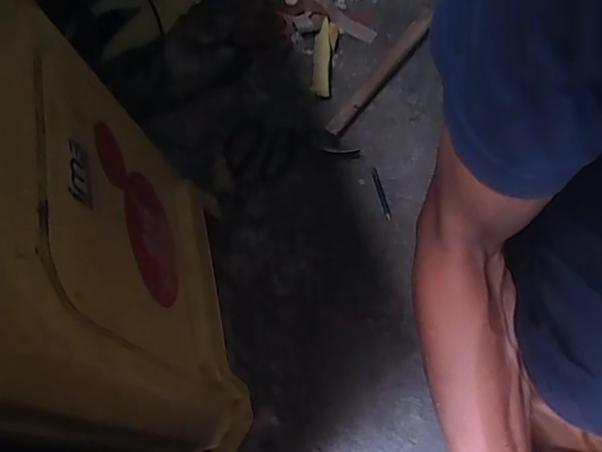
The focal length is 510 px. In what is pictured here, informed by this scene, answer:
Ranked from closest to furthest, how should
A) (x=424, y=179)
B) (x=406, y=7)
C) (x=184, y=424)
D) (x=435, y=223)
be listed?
(x=435, y=223) < (x=184, y=424) < (x=424, y=179) < (x=406, y=7)

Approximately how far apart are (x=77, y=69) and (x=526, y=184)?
31.8 centimetres

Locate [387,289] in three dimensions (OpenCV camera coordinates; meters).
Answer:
(0.114, 0.084, 0.684)

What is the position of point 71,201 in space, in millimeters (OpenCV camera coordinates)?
(-137, -15, 307)

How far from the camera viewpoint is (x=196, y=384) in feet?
1.552

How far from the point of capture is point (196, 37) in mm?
800

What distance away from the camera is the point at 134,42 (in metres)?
0.833

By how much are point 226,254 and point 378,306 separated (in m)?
0.218

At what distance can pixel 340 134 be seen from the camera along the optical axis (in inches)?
30.04

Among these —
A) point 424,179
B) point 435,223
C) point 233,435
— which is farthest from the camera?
point 424,179

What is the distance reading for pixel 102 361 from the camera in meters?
0.312

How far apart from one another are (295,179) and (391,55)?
0.249 metres

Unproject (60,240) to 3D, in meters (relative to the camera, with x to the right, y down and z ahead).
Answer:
(-0.134, 0.008, 0.285)

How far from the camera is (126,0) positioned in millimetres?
762

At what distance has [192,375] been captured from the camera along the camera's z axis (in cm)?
46.4

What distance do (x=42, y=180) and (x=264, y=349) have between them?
44.3 cm

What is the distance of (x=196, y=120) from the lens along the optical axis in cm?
75.7

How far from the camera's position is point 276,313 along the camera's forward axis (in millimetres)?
687

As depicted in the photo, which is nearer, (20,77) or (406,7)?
(20,77)

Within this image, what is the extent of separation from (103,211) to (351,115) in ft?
1.626

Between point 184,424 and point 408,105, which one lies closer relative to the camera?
point 184,424

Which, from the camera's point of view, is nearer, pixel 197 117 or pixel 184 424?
pixel 184 424

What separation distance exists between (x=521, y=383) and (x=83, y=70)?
39.6 cm
